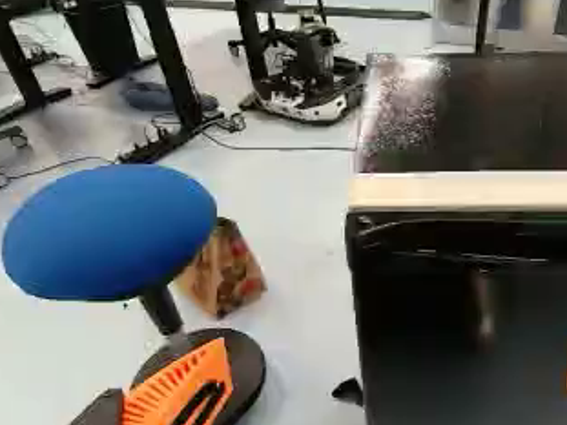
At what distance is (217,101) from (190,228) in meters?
2.007

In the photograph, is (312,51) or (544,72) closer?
(544,72)

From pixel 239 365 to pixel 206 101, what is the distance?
1.788 metres

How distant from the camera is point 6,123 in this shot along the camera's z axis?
9.653 feet

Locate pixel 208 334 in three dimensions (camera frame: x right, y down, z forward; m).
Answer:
(-0.181, 0.309, 1.147)

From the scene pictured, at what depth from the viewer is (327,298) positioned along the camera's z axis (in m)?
1.301

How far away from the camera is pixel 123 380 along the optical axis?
1207 millimetres

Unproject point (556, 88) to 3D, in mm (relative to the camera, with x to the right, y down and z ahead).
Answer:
(303, -143, 445)

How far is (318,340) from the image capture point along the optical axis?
3.862ft

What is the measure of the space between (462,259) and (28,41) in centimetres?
444.6

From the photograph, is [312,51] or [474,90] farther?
[312,51]

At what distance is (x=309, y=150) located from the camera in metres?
2.085

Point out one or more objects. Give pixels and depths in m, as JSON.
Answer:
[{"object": "patterned brown box", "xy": [226, 270], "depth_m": 1.242}]

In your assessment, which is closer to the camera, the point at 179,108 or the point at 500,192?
the point at 500,192

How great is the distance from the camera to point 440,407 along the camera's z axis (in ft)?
1.315

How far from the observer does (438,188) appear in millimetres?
321

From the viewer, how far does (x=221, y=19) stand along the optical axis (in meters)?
4.257

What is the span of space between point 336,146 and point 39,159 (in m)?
1.408
